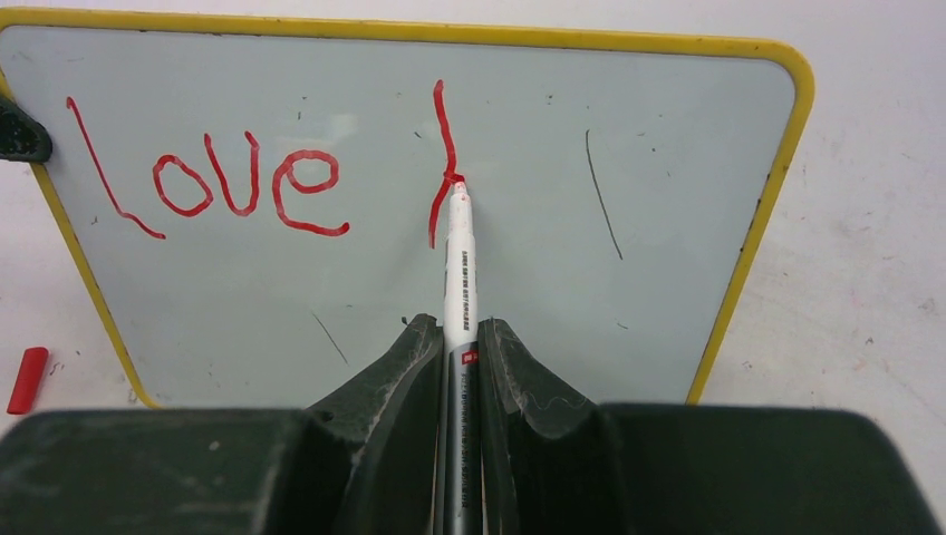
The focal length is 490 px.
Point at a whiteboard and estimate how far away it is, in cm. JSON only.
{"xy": [254, 300], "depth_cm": 23.1}
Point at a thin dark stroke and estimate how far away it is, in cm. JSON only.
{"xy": [606, 214], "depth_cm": 18.6}
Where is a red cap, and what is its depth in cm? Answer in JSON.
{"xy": [37, 353], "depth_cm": 31.9}
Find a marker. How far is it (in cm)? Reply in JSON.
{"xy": [457, 512], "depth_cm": 9.5}
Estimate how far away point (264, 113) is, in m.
0.18
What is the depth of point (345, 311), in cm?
22.9
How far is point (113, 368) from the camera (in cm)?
32.0
